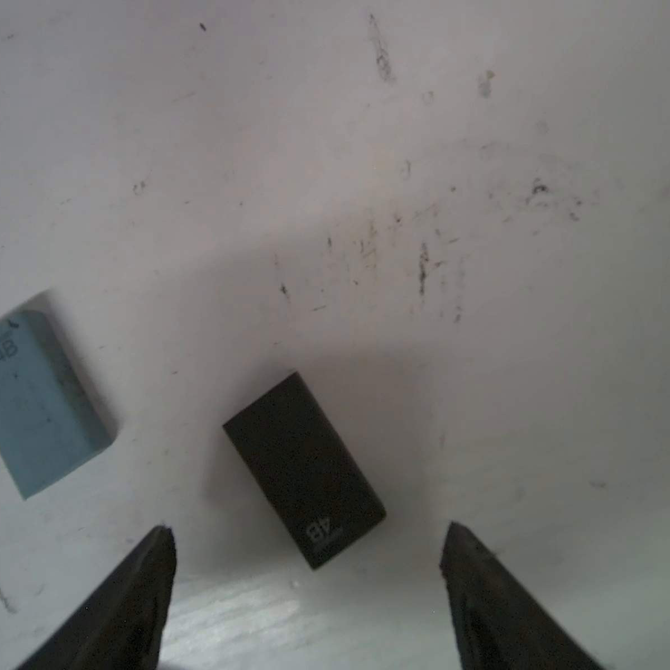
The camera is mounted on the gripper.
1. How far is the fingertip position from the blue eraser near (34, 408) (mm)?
about 83 millimeters
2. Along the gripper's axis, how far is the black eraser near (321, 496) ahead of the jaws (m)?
about 0.011 meters
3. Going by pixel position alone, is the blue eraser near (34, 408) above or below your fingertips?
above
